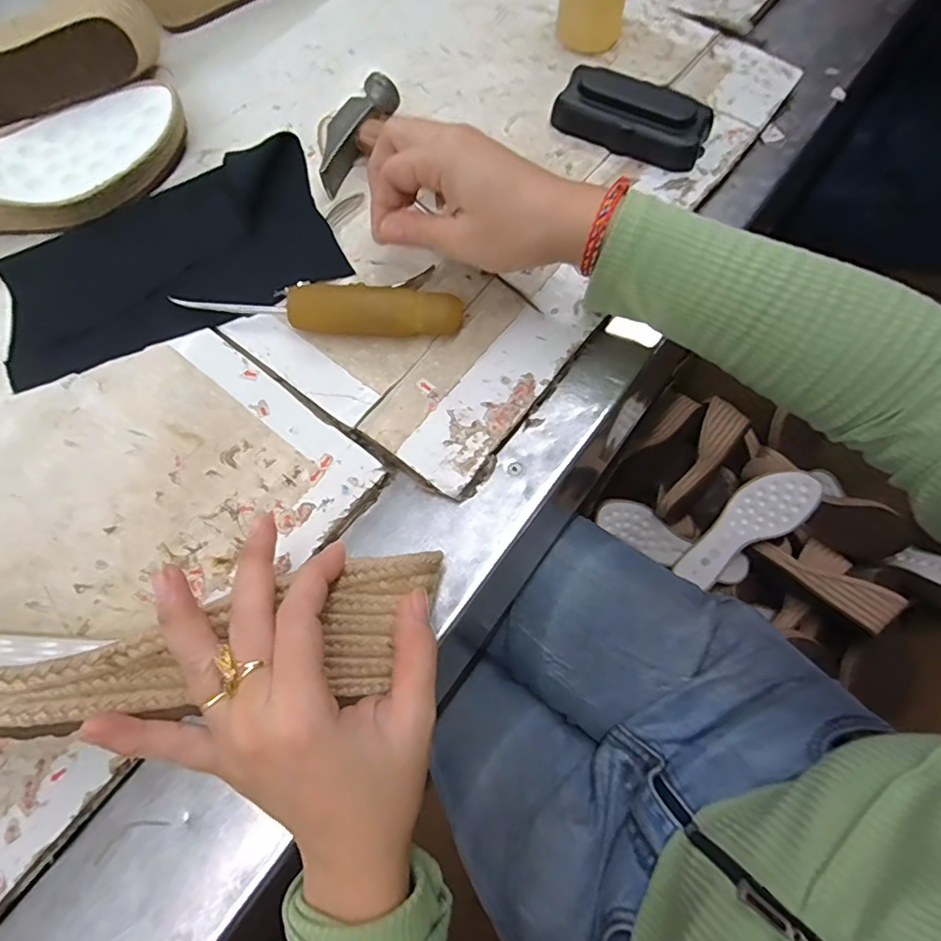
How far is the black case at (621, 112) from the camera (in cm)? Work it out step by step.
Endpoints: (559, 93), (707, 139)
Actual span ≈ 11.0 cm
Apparent span = √((707 - 559)² + (139 - 93)²) = 155 px
Focal length ≈ 540 px
Distance = focal length × actual span / apparent span = 540 × 11.0 / 155 = 38.3 cm
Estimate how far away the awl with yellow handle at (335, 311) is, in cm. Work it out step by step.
Endpoints: (168, 299), (464, 316)
Actual span ≈ 18.3 cm
Apparent span = √((464 - 168)² + (316 - 299)²) = 296 px
Distance = focal length × actual span / apparent span = 540 × 18.3 / 296 = 33.4 cm
